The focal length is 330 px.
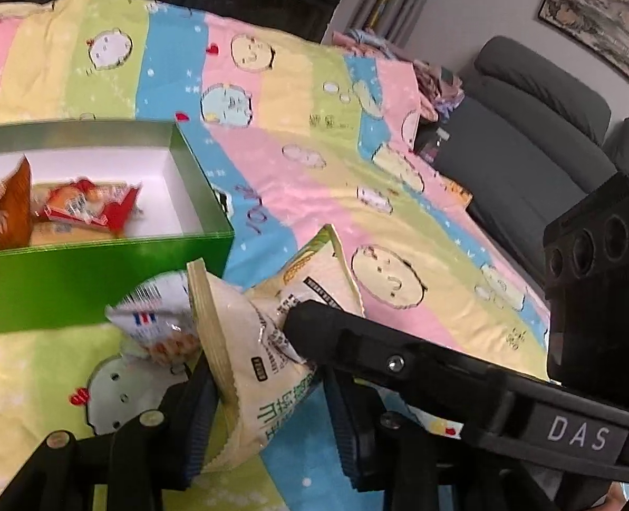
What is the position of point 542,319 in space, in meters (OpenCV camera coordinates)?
(0.451, 0.113, 0.509)

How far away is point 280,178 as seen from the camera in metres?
0.437

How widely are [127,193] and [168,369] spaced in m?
0.145

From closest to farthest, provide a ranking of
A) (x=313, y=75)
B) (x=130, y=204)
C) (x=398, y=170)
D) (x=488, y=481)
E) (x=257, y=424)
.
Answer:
1. (x=488, y=481)
2. (x=257, y=424)
3. (x=130, y=204)
4. (x=313, y=75)
5. (x=398, y=170)

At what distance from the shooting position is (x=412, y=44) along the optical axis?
1293 millimetres

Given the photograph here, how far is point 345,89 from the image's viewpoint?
67.4cm

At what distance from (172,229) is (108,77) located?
0.349 m

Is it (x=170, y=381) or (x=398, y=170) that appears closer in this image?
(x=170, y=381)

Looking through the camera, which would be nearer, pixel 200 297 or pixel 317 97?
pixel 200 297

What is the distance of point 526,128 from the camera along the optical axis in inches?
33.36

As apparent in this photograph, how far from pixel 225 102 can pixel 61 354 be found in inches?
20.41

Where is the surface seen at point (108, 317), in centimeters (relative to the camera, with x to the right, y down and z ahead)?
(-9.7, 2.9, 12.9)

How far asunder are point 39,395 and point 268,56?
68.0 centimetres

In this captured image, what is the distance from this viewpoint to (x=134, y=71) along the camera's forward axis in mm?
411

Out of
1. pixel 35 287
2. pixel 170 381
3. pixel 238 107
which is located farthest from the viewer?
pixel 238 107

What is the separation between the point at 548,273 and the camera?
14.3cm

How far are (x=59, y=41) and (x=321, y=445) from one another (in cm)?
62.4

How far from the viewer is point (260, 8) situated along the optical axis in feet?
3.652

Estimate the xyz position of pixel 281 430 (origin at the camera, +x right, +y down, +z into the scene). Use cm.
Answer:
(-1.9, 10.8, 17.9)

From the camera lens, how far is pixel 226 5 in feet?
3.270

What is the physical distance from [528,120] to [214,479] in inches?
47.45

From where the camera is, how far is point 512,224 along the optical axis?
77.8 centimetres

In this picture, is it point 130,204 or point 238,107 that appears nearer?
point 130,204
